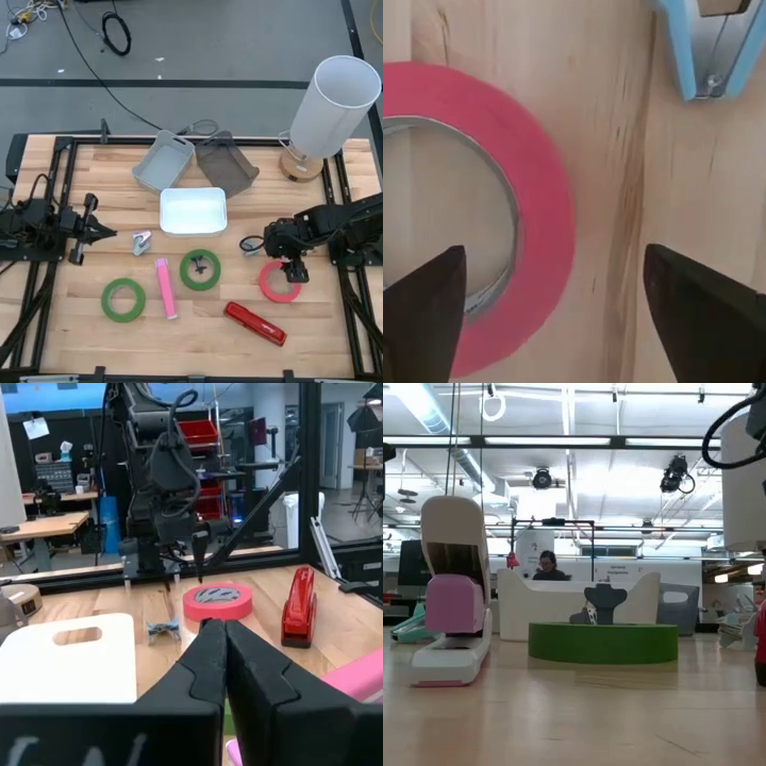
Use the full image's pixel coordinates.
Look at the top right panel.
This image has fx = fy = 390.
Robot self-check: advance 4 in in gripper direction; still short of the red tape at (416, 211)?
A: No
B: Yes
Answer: A
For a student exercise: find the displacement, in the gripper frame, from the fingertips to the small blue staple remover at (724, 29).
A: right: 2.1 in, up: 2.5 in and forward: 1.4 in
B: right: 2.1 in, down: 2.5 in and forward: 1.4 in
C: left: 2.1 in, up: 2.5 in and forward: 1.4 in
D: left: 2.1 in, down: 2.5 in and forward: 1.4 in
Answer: A
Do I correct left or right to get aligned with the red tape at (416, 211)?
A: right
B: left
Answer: B
